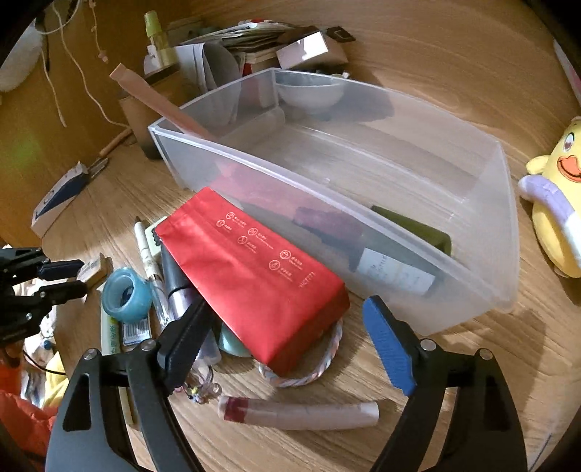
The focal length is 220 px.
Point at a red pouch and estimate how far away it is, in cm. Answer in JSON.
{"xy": [277, 298], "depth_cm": 9.8}
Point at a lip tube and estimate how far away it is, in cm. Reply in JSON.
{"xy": [267, 413], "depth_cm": 9.2}
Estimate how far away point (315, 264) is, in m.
0.11
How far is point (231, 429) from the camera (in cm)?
9.2
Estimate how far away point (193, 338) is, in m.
0.08
